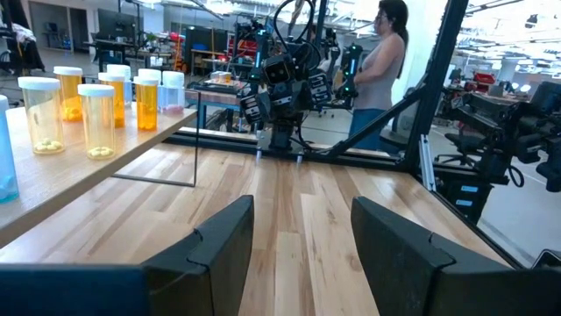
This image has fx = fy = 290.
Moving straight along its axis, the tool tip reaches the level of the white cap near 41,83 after 0.133 metres.
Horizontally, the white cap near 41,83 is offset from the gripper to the left.
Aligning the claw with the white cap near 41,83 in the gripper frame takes 0.201 metres to the left and 0.036 metres up.
